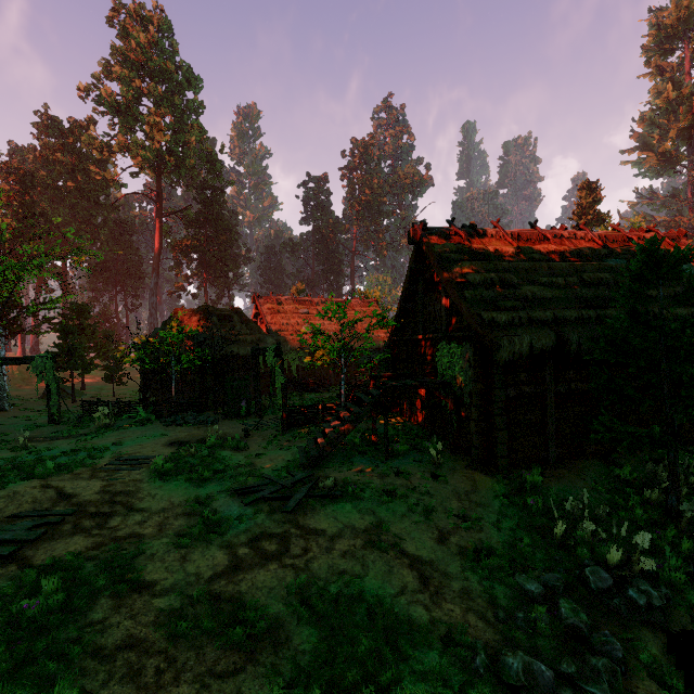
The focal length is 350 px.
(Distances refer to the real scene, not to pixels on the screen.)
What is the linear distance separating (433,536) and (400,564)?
114cm

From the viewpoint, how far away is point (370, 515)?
300 inches

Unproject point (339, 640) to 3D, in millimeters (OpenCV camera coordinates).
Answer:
(-96, 3982, 4711)

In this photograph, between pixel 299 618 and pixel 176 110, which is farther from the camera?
pixel 176 110

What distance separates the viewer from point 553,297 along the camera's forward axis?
1091 cm

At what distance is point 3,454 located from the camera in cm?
1247

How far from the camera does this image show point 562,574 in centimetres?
637

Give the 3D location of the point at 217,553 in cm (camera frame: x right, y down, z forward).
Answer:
(-232, 370, 622)

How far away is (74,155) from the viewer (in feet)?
169

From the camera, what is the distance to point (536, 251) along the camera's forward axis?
1280 cm

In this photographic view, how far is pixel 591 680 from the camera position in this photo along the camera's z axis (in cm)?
421

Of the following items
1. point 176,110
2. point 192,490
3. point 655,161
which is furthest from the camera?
point 655,161

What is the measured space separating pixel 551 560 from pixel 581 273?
951 centimetres

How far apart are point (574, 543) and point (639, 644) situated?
6.34 ft

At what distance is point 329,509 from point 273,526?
1.29 meters

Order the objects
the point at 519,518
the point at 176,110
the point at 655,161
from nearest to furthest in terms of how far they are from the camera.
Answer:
the point at 519,518 → the point at 176,110 → the point at 655,161

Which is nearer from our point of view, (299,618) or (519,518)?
(299,618)

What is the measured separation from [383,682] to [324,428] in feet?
23.5

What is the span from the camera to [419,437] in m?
12.3

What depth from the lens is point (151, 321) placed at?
53219 mm

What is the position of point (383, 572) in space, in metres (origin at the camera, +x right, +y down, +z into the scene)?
(0.64, 3.93, 6.07)

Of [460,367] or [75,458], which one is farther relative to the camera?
[75,458]

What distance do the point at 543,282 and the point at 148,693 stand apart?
12933mm
